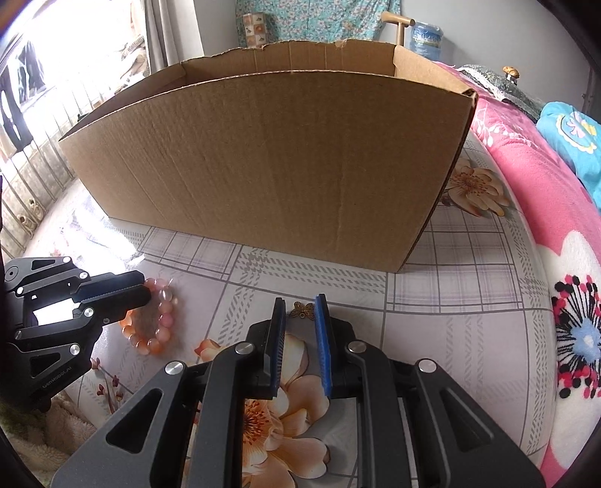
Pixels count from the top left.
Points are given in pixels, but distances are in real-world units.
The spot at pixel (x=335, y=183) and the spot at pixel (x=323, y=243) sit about 0.046 m from each other.
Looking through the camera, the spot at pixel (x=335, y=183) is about 0.091 m away.
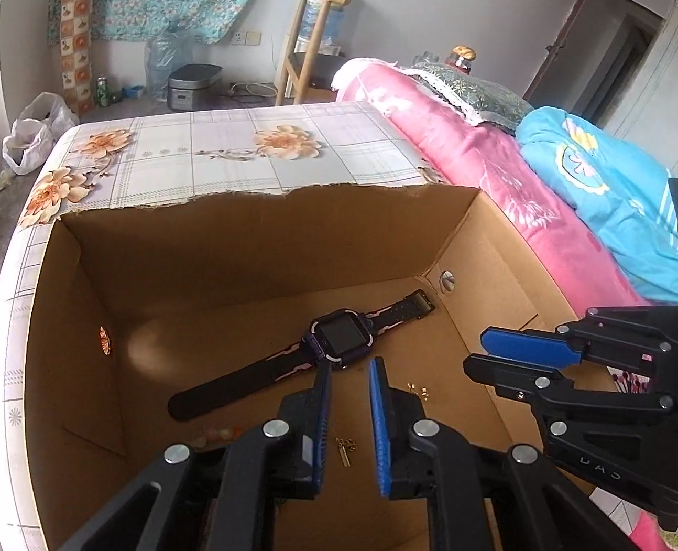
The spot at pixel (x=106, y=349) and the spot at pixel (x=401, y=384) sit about 0.224 m from each other.
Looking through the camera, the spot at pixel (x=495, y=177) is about 0.455 m away.
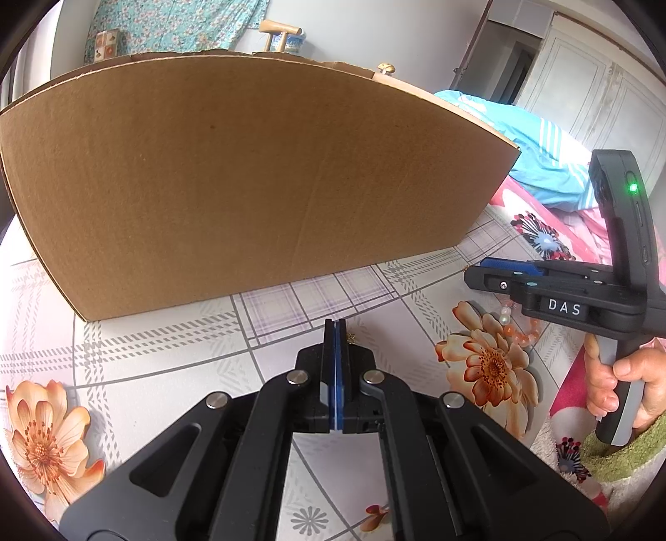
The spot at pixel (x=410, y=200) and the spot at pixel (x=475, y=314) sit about 0.109 m from each other.
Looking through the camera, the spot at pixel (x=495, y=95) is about 2.399 m away.
